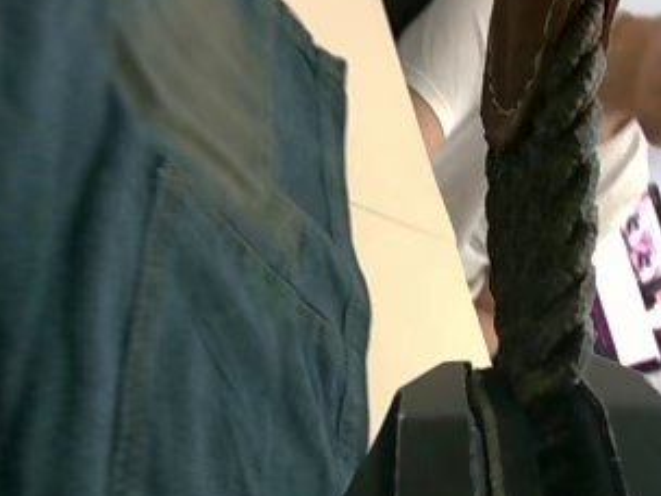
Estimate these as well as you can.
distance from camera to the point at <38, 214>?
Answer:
Estimated at 26.0cm.
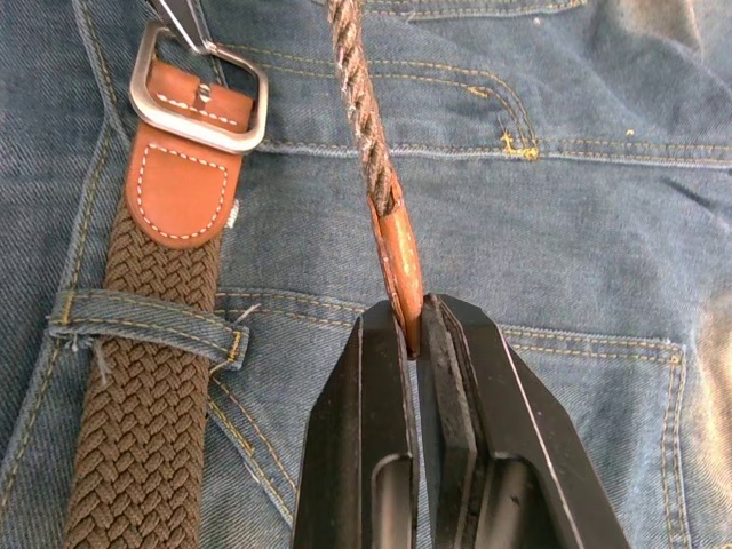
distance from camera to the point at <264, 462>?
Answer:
Estimated at 14.0cm.
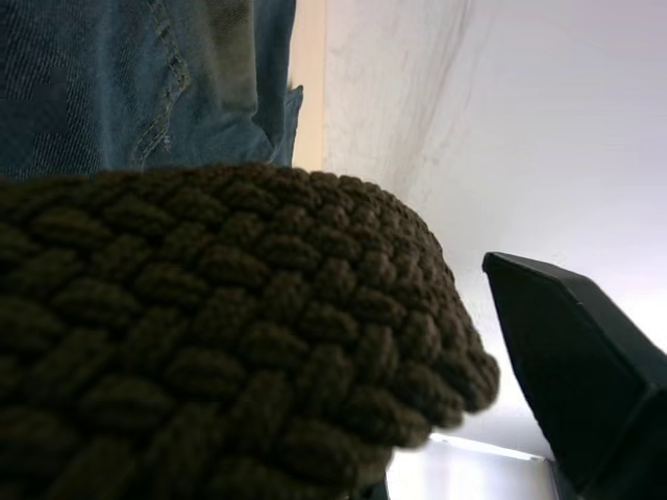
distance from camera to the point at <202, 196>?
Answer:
Estimated at 6.8cm.
